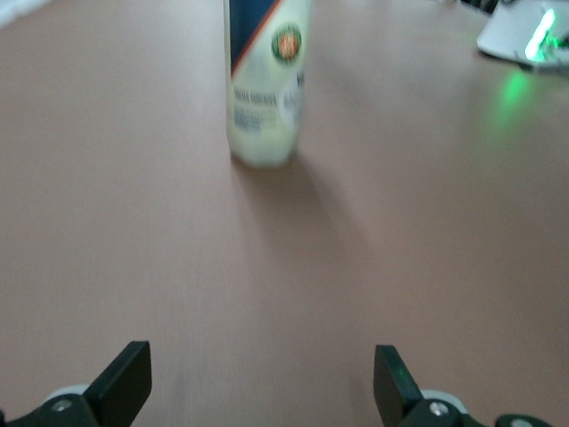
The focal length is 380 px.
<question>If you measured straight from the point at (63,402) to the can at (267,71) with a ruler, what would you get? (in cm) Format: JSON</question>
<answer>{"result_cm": 28.3}</answer>
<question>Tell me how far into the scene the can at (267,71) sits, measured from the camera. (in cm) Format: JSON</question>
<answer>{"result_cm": 32.4}</answer>
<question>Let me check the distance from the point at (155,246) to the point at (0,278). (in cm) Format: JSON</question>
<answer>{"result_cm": 9.9}</answer>
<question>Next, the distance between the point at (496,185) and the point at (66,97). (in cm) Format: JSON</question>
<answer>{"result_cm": 50.6}</answer>
